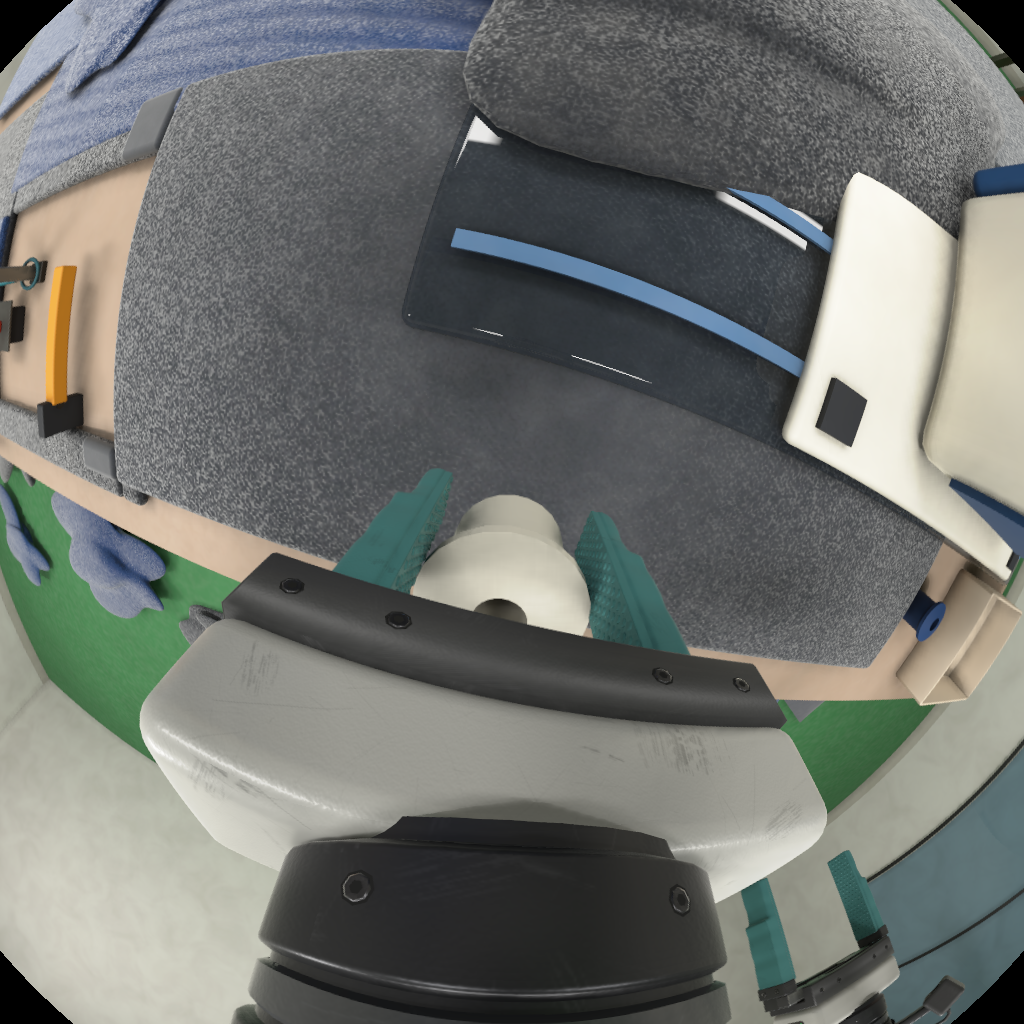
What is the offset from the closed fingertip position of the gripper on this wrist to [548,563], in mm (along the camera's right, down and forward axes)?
(10, 16, -51)

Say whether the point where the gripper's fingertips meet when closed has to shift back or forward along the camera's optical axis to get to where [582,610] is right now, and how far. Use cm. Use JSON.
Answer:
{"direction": "back", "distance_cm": 4.3}

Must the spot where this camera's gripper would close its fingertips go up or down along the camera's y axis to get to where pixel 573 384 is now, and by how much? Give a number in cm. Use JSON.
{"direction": "up", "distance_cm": 10.7}

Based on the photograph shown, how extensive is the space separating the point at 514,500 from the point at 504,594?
5.5 cm

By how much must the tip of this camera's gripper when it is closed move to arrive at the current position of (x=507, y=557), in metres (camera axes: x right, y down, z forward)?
(-0.003, 0.014, -0.052)

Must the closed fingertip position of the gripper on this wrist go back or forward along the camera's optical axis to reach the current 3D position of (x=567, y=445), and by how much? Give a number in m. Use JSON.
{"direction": "forward", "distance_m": 0.159}

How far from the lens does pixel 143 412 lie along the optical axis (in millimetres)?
333

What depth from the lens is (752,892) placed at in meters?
0.17

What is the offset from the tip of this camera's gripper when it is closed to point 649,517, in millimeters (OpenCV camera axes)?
(128, 4, 183)

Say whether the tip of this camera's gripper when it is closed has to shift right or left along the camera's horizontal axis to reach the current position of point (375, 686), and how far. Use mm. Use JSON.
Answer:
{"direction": "left", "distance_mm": 21}

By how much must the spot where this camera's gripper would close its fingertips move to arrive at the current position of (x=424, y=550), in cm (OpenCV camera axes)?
(-3.2, 1.2, -4.7)

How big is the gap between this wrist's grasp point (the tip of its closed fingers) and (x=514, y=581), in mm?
55

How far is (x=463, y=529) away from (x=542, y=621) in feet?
0.17

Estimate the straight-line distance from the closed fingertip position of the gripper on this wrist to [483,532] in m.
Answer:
0.05

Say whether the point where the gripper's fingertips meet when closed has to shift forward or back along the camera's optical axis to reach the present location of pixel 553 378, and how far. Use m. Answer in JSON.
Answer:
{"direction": "forward", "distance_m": 0.138}

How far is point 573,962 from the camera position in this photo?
0.059 ft

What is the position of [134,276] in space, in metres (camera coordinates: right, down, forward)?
(-0.441, -0.275, 0.268)

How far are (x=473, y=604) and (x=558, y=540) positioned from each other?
5.2 centimetres

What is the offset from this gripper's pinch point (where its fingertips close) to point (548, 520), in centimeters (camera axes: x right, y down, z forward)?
(1.4, 0.2, -0.7)

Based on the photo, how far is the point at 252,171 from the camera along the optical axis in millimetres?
239
